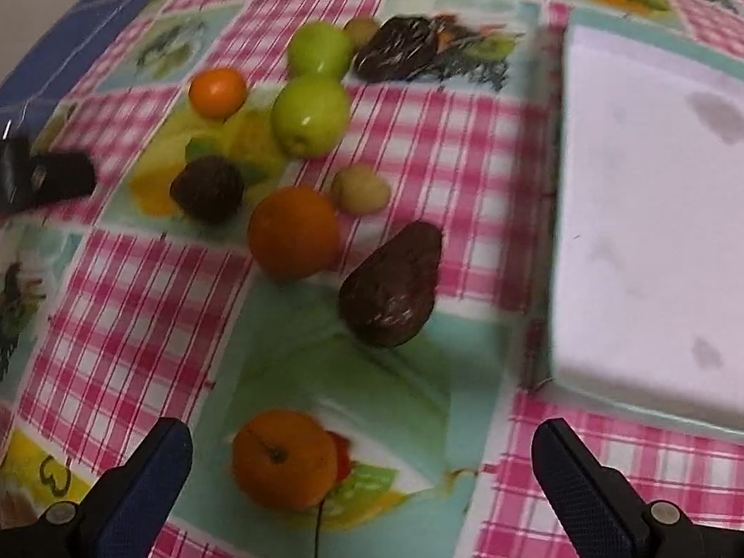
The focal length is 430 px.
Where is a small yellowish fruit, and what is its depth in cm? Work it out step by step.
Location: (359, 191)
Endpoints: (337, 173), (381, 211)
Size in the image = √((381 − 337)² + (211 − 173)²) = 58 px
Physical size ≈ 2.4 cm
Distance = focal length × physical size ÷ size in the image = 430 × 2.4 ÷ 58 = 17.8 cm
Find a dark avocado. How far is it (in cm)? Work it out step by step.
Location: (393, 284)
Endpoints: (371, 253), (430, 317)
Size in the image = √((430 − 371)² + (317 − 253)²) = 87 px
Physical size ≈ 3.0 cm
Distance = focal length × physical size ÷ size in the image = 430 × 3.0 ÷ 87 = 14.8 cm
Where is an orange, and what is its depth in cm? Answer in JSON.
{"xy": [285, 470], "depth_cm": 12.3}
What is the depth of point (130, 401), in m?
0.169
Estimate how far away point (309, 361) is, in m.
0.164
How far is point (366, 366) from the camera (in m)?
0.160
